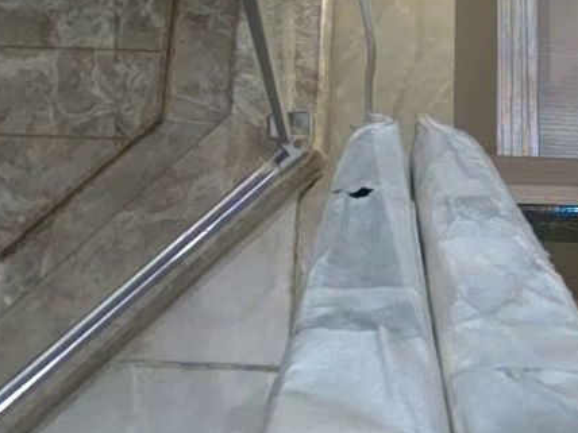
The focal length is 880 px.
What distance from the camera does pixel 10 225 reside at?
2.383 feet

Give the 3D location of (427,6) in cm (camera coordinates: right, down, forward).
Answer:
(12.3, -18.7, 77.3)

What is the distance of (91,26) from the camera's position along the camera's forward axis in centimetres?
77.3

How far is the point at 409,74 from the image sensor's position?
759 mm

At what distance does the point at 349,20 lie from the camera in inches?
30.34

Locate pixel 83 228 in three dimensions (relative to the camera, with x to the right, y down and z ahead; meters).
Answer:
(-0.167, 0.009, 0.725)

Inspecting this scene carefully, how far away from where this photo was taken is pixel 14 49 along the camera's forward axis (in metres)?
0.768

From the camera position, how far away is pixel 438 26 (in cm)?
76.7

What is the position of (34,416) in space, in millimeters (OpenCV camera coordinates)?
(-196, 154, 694)

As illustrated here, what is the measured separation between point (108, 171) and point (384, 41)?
26.2cm

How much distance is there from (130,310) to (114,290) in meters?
0.021

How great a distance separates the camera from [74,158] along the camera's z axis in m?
0.740

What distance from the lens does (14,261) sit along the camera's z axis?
72.0cm

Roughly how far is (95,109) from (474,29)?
43.4 cm

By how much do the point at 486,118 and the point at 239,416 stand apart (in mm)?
412

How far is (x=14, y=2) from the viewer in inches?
30.74
